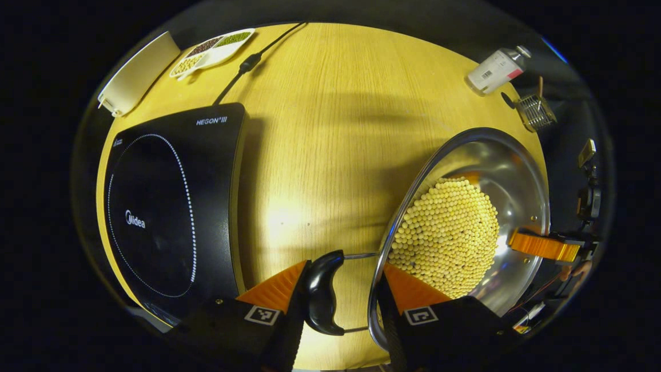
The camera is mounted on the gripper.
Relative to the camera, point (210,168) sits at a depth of 12 cm.
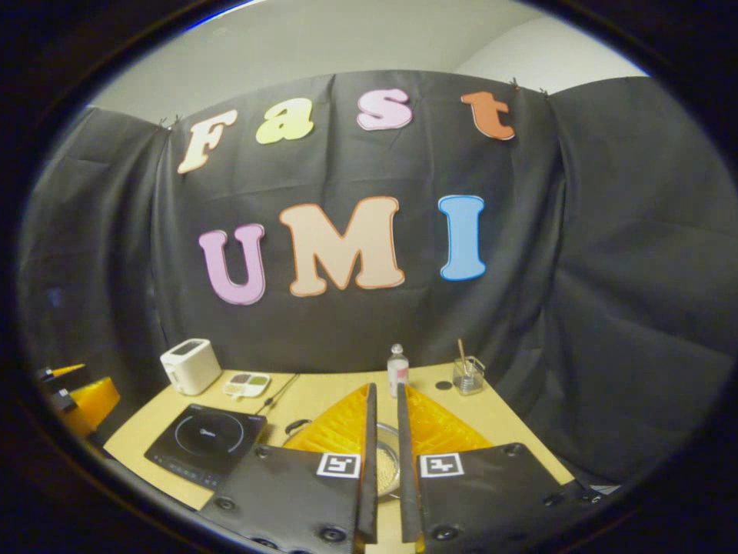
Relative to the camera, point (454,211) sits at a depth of 73 cm.
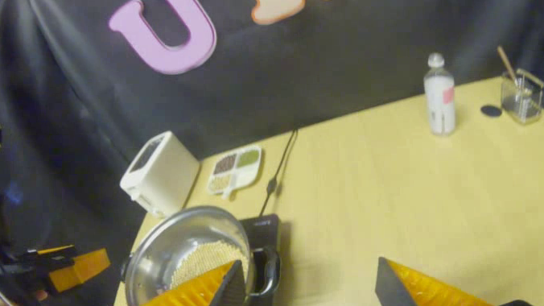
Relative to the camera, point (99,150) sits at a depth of 85 cm.
